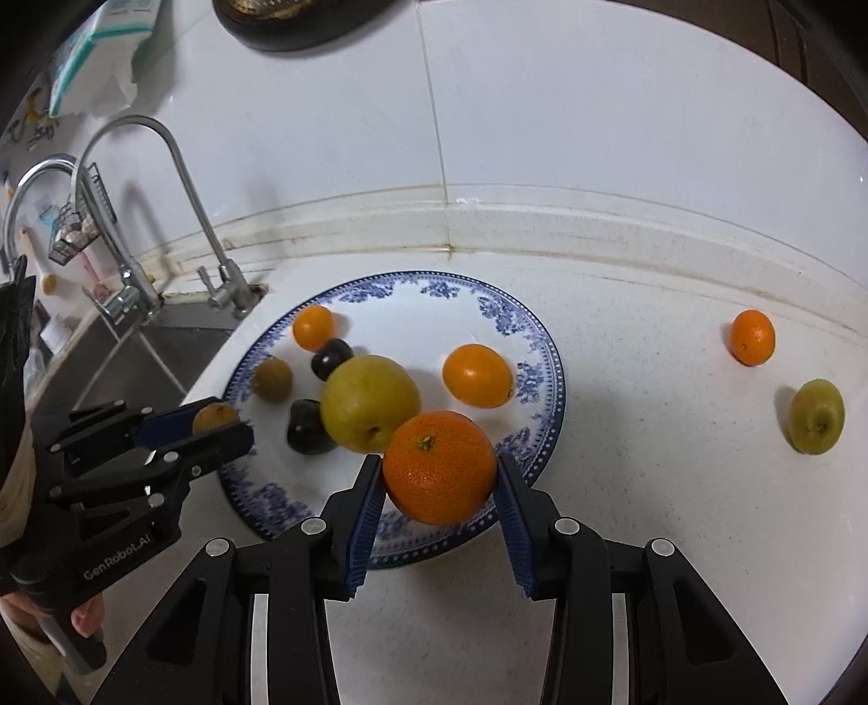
What's the depth of the patterned plate @ [405, 316] in this frame, in inches? Reply in plain English.

The patterned plate @ [405, 316] lies at roughly 9.3 inches from the camera.

How wide is the orange @ [438, 461], so I know how far to open the claw, in inches? Reply in plain English.

For the orange @ [438, 461], the width is 1.5 inches.

Checking: how far is the green fruit @ [369, 395] from my camera right now, in inches? Reply in plain English.

The green fruit @ [369, 395] sits 5.7 inches from the camera.

How far is it from the orange @ [438, 461] over to the patterned plate @ [405, 316], in inches? Reply in plain English.

Measured in 3D, the distance from the orange @ [438, 461] to the patterned plate @ [405, 316] is 6.1 inches.

How far from the camera would you say the orange @ [438, 461] is, in inches? Reply in plain English.

The orange @ [438, 461] lies at roughly 3.9 inches from the camera.

